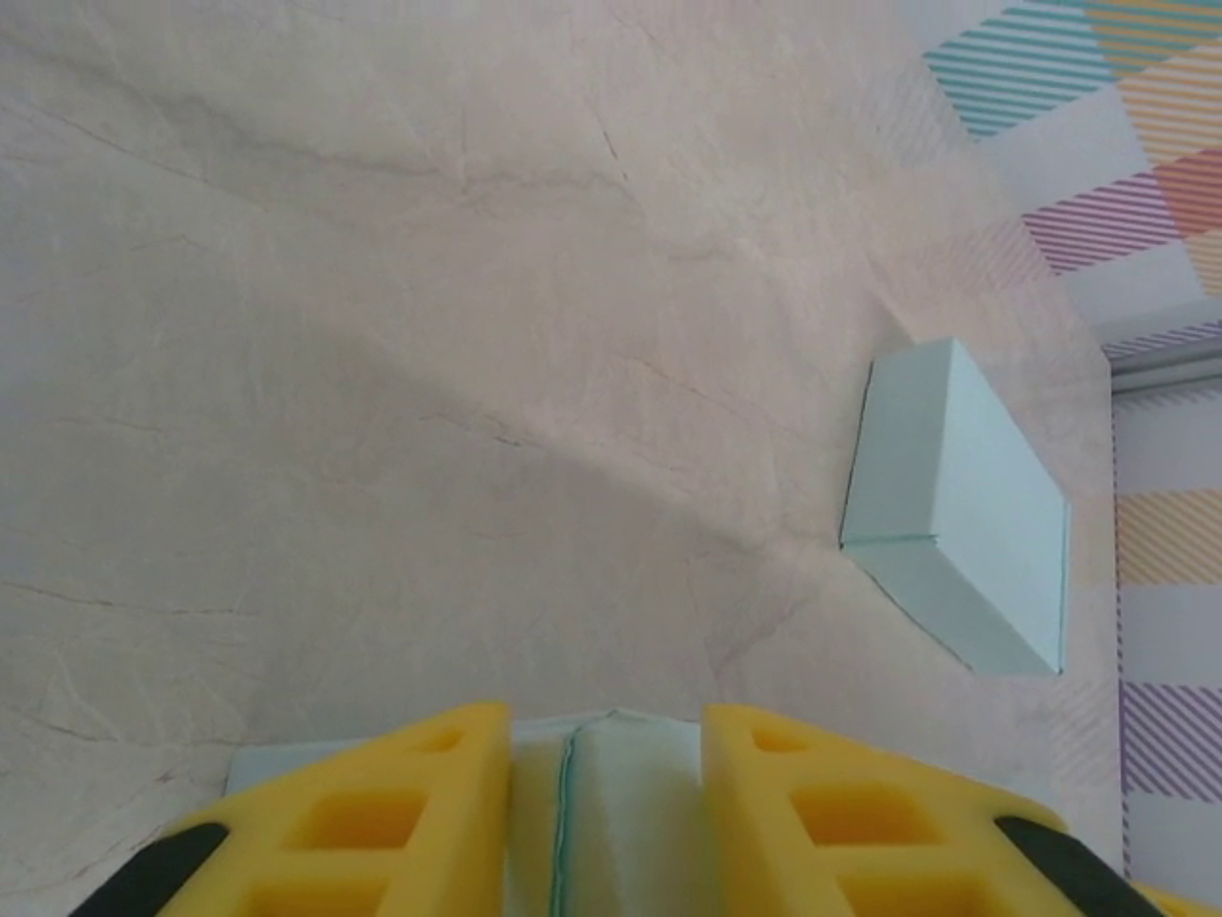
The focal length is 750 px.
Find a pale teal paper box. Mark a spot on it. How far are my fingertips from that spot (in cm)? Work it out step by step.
Where the fingertips would meet: at (606, 744), depth ≈ 9.3 cm
Pale teal paper box: at (957, 516), depth ≈ 31.3 cm
Ahead = object depth - fingertip depth = 31.3 - 9.3 = 22.0 cm
Right of the fingertips ≈ 14.9 cm
Down from the fingertips ≈ -1.2 cm
Total distance = √(ahead² + right² + down²) = √(22.0² + 14.9² + (-1.2)²) = 26.6 cm
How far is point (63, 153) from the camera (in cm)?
14.5
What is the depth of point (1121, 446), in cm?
72.4
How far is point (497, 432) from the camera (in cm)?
20.8
